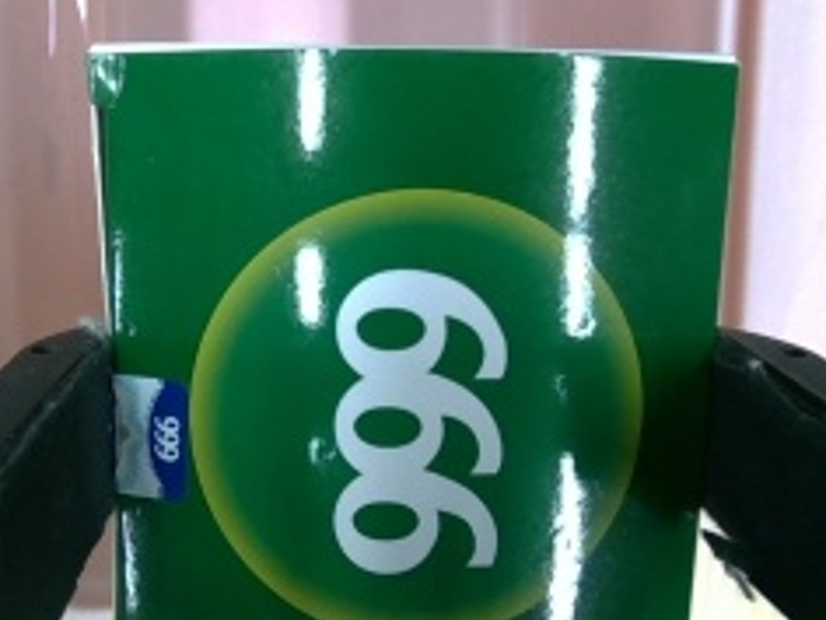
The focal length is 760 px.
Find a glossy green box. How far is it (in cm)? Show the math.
Location: (414, 222)
Edges: (190, 390), (705, 395)
Apparent span = √((705 - 190)² + (395 - 390)²) = 515 px
Real span ≈ 6.0 cm
Distance from the camera = focal length · real span / apparent span = 760 · 6.0 / 515 = 8.9 cm
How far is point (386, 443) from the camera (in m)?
0.09
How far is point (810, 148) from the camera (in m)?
0.25
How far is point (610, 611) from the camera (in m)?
0.09
